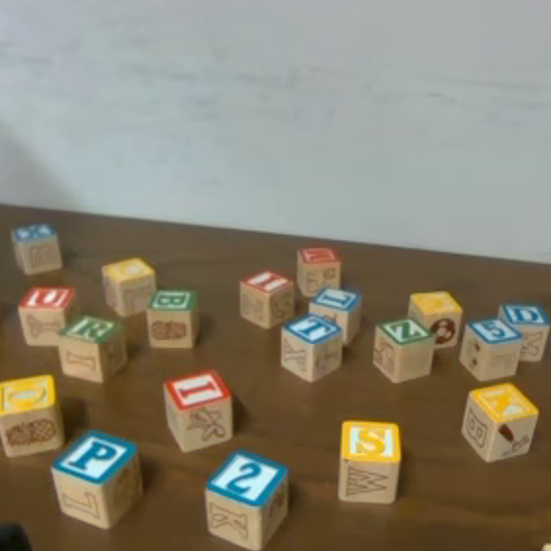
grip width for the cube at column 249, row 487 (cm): 4
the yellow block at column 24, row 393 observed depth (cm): 34
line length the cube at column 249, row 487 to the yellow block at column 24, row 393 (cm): 14
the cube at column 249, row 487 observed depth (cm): 29
